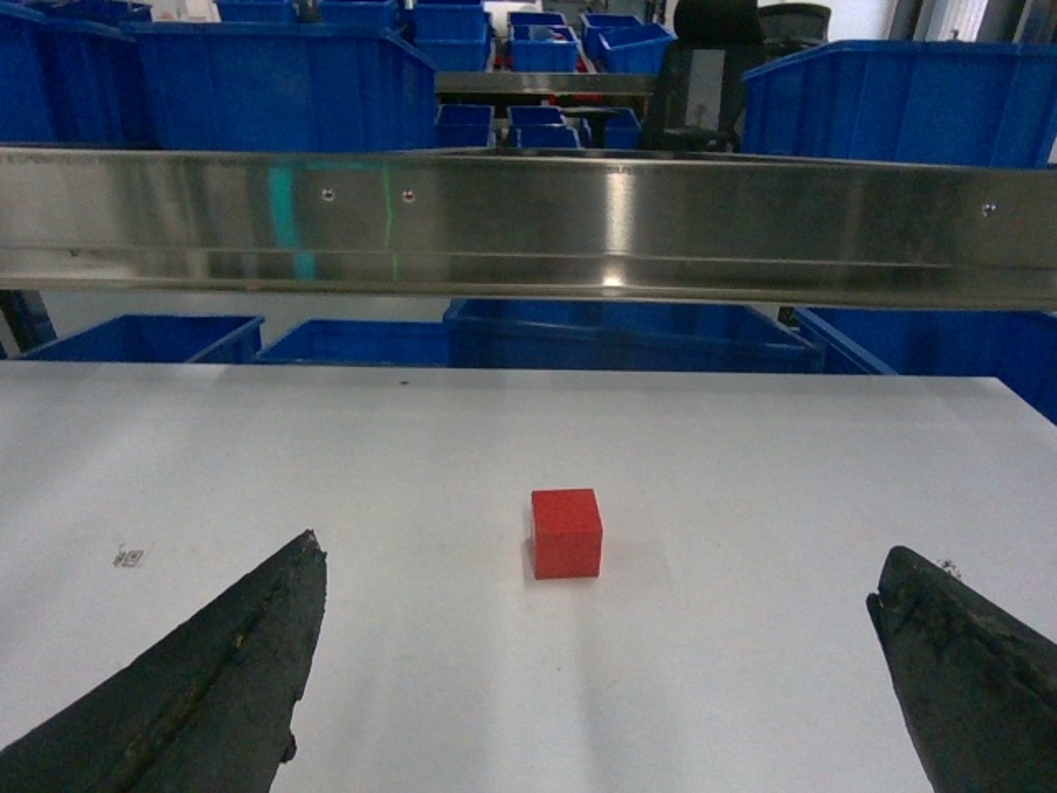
Operator: I'd like to know the width of the magnetic block.
Robot: 37 millimetres
Operator: Distance of the magnetic block from the lens?
Robot: 349 millimetres
